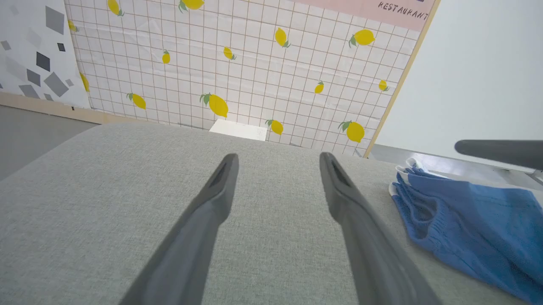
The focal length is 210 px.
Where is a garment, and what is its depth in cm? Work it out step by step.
Location: (474, 223)
Endpoints: (455, 268), (490, 187)
Apparent size = sqrt((490 - 455)**2 + (268 - 187)**2) = 88 px
True size ~ 9.1 cm
Distance = focal length * true size / apparent size = 210 * 9.1 / 88 = 21.7 cm
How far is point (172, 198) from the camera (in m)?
0.235
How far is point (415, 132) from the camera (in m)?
1.068
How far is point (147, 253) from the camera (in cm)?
17.9
